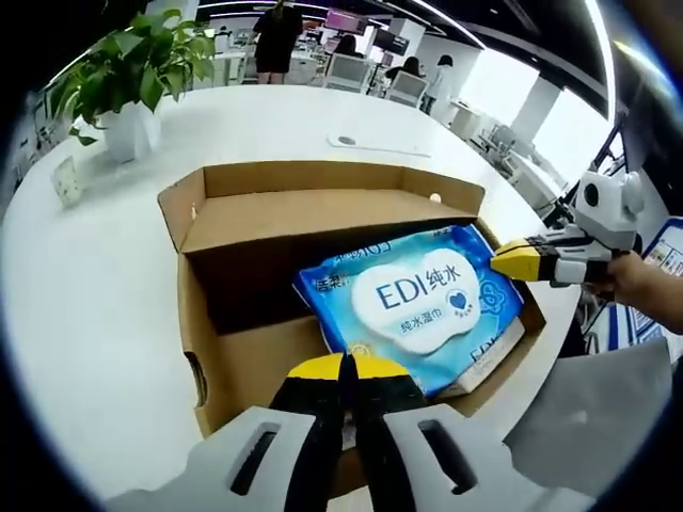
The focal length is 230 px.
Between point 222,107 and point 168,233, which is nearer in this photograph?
point 168,233

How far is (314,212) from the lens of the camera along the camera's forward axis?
19.1cm

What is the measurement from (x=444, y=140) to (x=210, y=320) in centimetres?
89.7

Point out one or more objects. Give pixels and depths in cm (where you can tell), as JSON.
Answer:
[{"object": "small white carton", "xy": [492, 361], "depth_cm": 15.3}, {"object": "brown cardboard shoe box", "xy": [267, 219], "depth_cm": 17.1}, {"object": "potted plant", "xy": [123, 80]}, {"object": "round table", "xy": [85, 288]}]

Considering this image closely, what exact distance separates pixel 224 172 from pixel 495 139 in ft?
16.32

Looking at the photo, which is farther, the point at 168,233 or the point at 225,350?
the point at 168,233

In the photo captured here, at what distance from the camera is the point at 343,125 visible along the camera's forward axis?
1.713 ft

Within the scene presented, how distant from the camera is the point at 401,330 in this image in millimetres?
139

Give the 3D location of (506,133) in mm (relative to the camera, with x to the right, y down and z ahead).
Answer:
(3080, -2364, 3160)

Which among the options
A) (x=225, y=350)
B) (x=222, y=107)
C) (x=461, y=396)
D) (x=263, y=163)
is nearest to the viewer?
(x=461, y=396)

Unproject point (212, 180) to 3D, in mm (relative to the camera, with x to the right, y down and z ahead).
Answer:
(-162, -87, 222)

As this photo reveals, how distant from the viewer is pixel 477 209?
23.9cm

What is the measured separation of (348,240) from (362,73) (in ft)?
8.91

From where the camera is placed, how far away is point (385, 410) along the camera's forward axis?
0.198ft

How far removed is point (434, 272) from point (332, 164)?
202 mm

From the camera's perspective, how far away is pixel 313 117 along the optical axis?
51.2 centimetres

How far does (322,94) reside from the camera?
2.336ft

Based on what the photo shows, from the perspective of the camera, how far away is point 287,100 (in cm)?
57.7
